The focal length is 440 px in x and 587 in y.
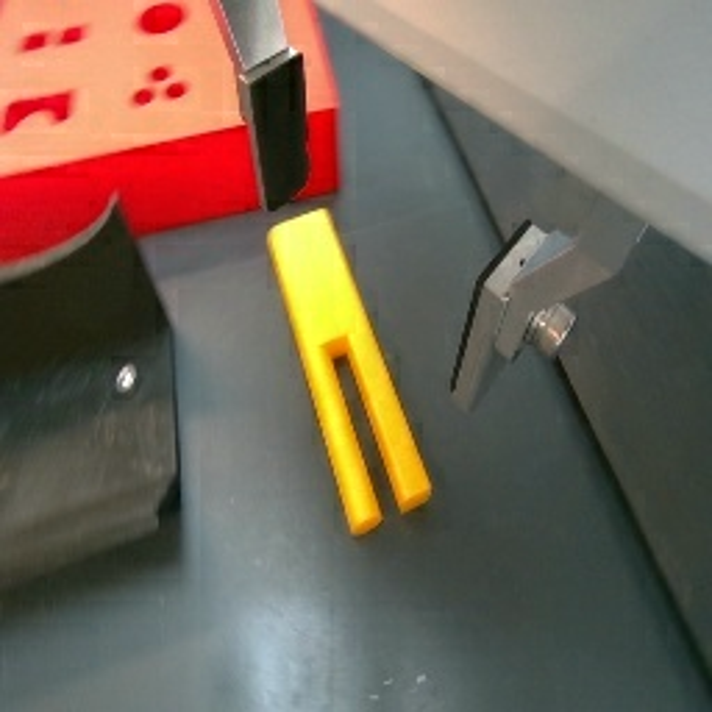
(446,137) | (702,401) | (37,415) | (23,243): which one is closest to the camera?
(702,401)

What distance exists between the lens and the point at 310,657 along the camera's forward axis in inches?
7.24

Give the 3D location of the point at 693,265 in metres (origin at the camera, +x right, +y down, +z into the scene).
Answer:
(0.157, -0.031, 0.194)

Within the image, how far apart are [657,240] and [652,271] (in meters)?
0.011

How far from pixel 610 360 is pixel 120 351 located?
260 mm

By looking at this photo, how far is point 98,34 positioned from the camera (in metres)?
0.304

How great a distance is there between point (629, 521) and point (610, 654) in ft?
0.159

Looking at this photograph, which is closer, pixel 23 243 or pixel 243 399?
pixel 243 399

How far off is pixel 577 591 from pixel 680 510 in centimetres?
5.1

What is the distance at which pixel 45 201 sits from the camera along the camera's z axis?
258 mm

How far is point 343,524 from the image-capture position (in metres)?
0.208

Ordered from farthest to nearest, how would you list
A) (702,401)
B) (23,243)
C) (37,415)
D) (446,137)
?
1. (446,137)
2. (23,243)
3. (37,415)
4. (702,401)

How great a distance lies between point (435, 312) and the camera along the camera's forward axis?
0.259m

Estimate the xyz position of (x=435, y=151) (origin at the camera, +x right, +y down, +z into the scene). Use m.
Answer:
(0.065, -0.114, 0.321)

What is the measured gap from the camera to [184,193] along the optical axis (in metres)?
0.278

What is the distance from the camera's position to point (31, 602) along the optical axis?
0.195 meters

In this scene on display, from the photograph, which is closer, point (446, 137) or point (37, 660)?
point (37, 660)

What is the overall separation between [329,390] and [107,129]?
0.181 meters

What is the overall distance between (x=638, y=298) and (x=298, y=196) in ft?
0.677

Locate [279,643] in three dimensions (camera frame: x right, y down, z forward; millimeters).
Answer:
(-29, 93, 186)

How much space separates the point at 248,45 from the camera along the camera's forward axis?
0.406 feet

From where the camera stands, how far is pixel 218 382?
241mm

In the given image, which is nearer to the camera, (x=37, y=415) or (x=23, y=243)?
(x=37, y=415)
